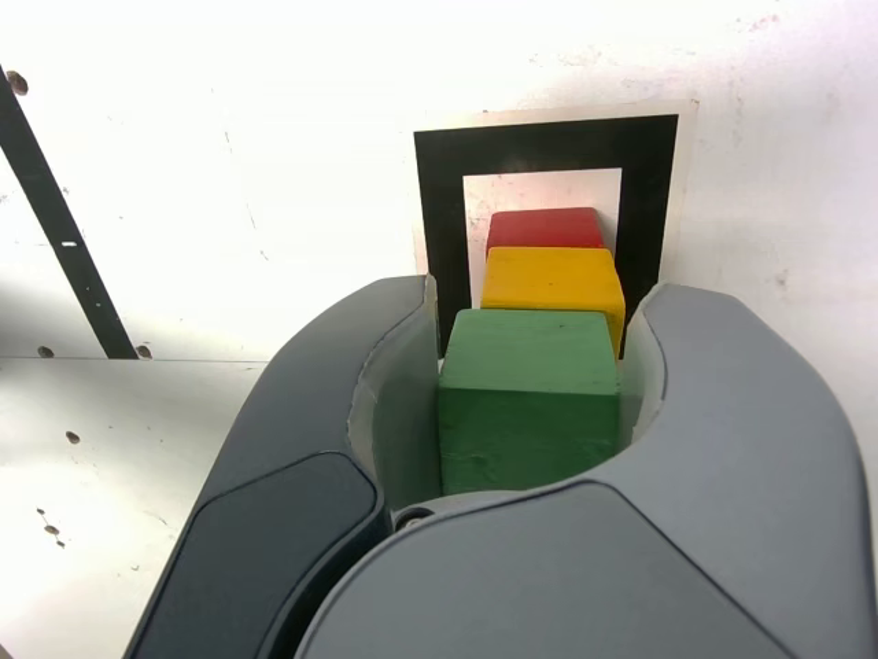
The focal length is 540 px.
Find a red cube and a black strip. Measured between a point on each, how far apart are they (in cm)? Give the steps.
Red cube: at (545, 228), depth ≈ 20.2 cm
Black strip: at (55, 221), depth ≈ 25.7 cm
Gap in the image plane ≈ 22.6 cm
Depth gap = 25.7 - 20.2 = 5.5 cm
Total distance = √(gap in the image plane² + depth gap²) = √(22.6² + 5.5²) = 23.3 cm
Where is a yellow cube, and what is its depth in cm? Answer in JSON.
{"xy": [552, 282], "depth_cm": 15.9}
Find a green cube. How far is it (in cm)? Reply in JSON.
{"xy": [528, 391], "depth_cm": 11.3}
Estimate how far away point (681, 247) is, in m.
0.216
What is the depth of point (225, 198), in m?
0.237
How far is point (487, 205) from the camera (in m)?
0.219
